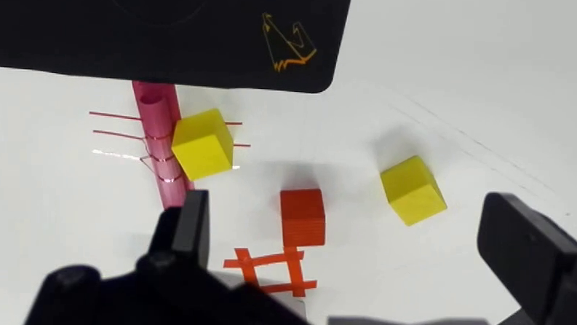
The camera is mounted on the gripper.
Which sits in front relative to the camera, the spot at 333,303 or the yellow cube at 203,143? the yellow cube at 203,143
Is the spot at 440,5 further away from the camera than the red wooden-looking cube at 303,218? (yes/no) no
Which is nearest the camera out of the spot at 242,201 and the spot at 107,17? the spot at 107,17
